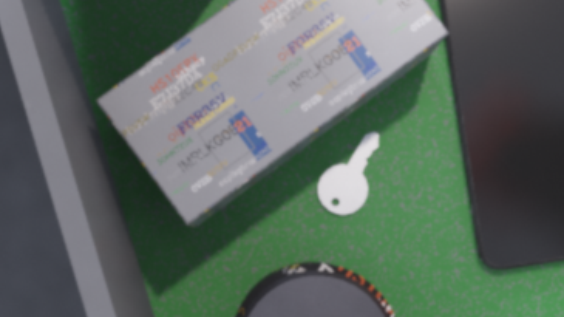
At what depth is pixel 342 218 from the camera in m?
0.752

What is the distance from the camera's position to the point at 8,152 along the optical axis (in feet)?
2.457

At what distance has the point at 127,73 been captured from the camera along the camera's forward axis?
0.754 meters

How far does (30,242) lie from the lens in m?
0.747

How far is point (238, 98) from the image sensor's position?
0.678 meters
